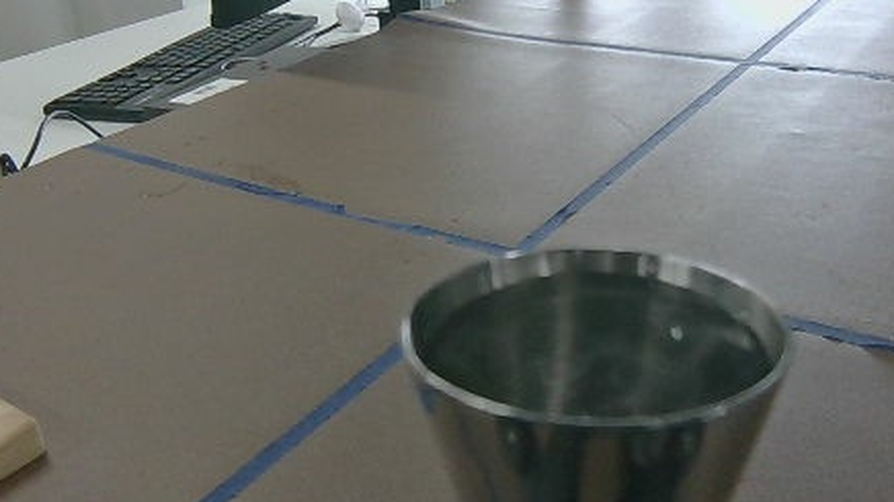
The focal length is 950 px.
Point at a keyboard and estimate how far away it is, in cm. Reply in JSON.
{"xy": [156, 82], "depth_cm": 118.0}
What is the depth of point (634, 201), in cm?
60.3
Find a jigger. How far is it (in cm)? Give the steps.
Position in the image: (599, 488)
Opposite edges: (439, 443), (751, 443)
Apparent size = 751 - 439 = 312 px
Actual size ≈ 5.0 cm
Distance from the camera = focal length · actual size / apparent size = 950 · 5.0 / 312 = 15.2 cm
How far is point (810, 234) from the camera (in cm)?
54.9
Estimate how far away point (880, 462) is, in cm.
37.1
